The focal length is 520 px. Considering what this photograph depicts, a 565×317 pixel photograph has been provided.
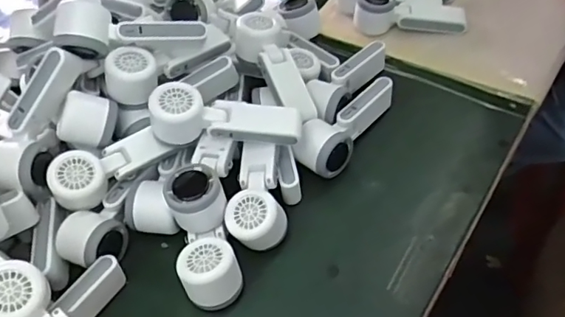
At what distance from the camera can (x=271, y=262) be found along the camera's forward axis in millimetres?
566

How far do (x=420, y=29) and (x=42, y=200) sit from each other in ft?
1.860

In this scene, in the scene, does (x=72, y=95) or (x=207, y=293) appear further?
(x=72, y=95)

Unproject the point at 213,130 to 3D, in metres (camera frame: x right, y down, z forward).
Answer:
(-0.076, -0.030, 0.572)

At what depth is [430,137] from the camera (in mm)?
650

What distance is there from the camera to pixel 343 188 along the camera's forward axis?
0.616m

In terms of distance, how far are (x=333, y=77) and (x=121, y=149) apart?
0.282 meters

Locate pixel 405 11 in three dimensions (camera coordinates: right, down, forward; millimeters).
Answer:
(185, -221, 776)

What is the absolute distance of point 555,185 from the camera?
1068 mm

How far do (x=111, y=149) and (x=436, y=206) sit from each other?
0.379m

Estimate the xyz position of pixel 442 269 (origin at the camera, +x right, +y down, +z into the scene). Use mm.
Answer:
(168, 116, 533)

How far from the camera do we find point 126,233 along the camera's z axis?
1.912 feet

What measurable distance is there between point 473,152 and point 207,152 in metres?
0.316

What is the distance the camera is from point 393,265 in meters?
0.540

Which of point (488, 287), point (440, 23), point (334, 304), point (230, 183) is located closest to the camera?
point (334, 304)

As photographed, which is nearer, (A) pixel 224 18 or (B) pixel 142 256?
(B) pixel 142 256

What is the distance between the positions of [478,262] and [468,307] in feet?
0.463

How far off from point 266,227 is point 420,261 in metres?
0.166

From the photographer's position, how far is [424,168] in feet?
2.056

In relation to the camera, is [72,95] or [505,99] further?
[505,99]

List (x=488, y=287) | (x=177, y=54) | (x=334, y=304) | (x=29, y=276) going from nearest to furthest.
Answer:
(x=29, y=276), (x=334, y=304), (x=177, y=54), (x=488, y=287)

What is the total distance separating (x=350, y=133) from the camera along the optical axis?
24.53 inches

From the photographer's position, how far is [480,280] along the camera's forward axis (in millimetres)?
1246
